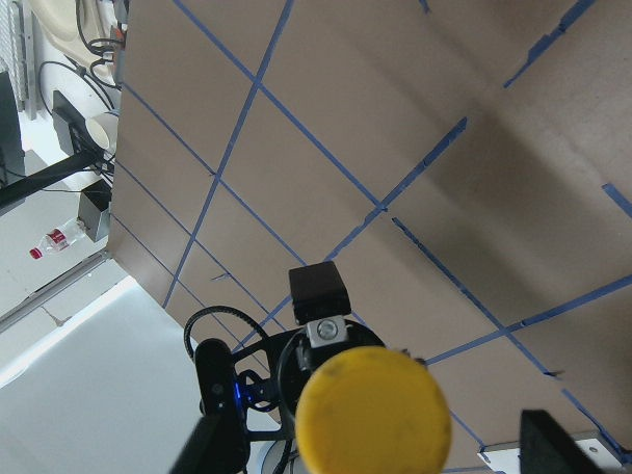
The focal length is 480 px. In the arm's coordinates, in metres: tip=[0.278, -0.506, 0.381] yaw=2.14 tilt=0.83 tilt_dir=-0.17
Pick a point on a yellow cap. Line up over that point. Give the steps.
Yellow cap: pixel (372, 418)
Going straight down, the gripper lands at: (624, 72)
Offset right in the picture ≈ -0.014 m
Offset up in the picture ≈ -0.043 m
Picture right, in the arm's axes = (cos(yaw), sin(yaw)) = (cos(2.14), sin(2.14)) = (-0.539, 0.842)
Picture up, in the arm's axes = (-sin(yaw), cos(yaw)) = (-0.842, -0.539)
Move = offset right × picture right + offset up × picture up = -0.014 × (-0.539, 0.842) + (-0.043) × (-0.842, -0.539) = (0.044, 0.011) m
New position = tip + move = (0.278, -0.506) + (0.044, 0.011) = (0.322, -0.495) m
Distance to move = √(0.044² + 0.011²) = 0.045 m
Lined up before moving (within 0.02 m)? 0.045 ≥ 0.02, so no
